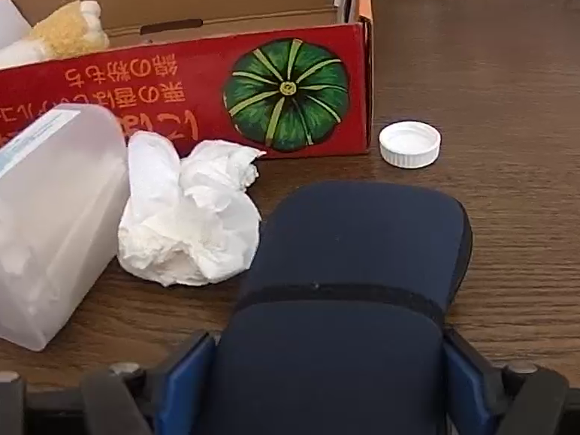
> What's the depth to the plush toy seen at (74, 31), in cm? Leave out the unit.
34.1
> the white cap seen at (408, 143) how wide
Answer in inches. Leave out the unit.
1.2
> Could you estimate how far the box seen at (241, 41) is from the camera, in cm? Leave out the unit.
23.5
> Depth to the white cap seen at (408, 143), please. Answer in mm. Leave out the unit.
272
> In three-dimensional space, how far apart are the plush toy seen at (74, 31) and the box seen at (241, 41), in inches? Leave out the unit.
7.0
